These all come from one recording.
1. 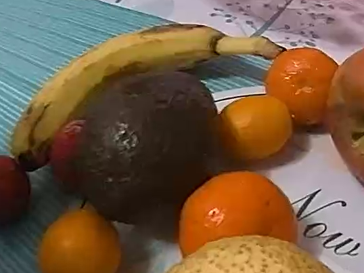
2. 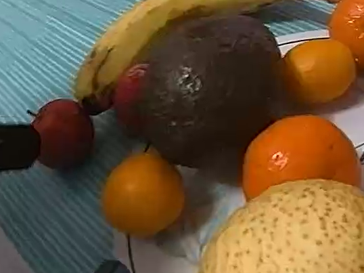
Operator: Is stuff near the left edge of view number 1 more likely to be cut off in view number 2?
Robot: no
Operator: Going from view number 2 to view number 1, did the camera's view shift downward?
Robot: no
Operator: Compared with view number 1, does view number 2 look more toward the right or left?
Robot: left
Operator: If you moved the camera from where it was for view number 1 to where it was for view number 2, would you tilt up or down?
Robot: down
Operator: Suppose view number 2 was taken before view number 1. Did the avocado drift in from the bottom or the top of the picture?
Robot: the top
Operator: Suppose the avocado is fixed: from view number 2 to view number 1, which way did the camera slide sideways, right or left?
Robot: right
